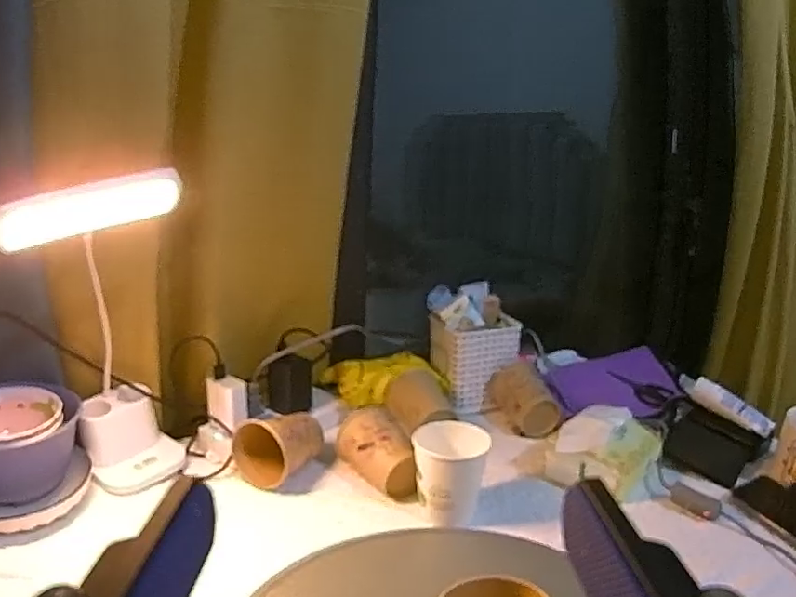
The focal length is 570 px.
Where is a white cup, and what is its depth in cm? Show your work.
Pixel: (452, 451)
Opposite edges: (451, 420), (451, 525)
Size in the image = 525 - 420 = 105 px
Actual size ~ 9.9 cm
Distance from the camera = focal length * actual size / size in the image = 570 * 9.9 / 105 = 53.7 cm
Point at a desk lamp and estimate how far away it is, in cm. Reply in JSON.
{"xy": [126, 446], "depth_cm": 55.3}
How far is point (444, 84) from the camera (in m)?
0.832
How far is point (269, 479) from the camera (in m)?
0.560
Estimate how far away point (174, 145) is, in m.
0.548
